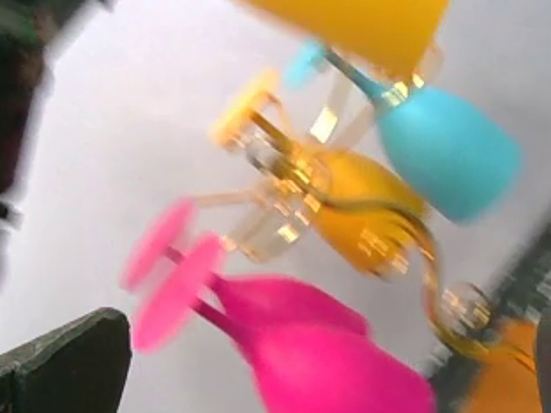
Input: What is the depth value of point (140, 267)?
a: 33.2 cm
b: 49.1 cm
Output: b
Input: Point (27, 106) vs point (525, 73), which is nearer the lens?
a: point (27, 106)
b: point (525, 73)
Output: a
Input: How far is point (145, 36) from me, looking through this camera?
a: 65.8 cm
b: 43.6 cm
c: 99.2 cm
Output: a
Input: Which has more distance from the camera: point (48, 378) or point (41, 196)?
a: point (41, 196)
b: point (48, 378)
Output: a
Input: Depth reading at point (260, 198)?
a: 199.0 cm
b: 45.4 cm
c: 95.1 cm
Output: b
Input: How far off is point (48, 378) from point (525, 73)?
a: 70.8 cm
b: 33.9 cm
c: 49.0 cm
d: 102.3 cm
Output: a
